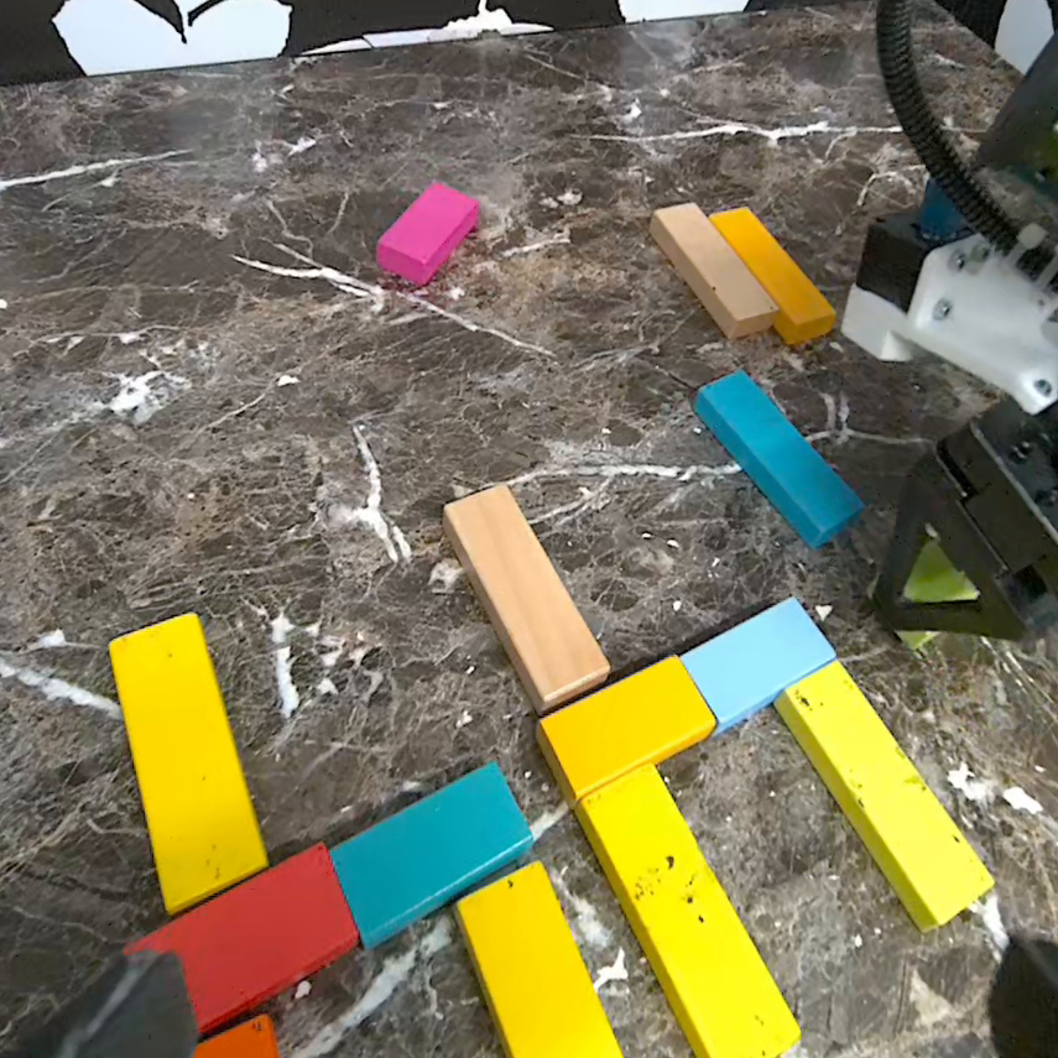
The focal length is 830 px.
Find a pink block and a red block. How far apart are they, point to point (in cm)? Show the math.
Pink block: at (438, 223), depth ≈ 44.3 cm
Red block: at (272, 928), depth ≈ 24.6 cm
Offset across the image ≈ 25.9 cm
Depth offset = 44.3 - 24.6 = 19.7 cm
Distance = √(offset across the image² + depth offset²) = √(25.9² + 19.7²) = 32.5 cm
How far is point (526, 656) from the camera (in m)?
0.311
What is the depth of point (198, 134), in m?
0.474
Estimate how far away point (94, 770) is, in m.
0.277
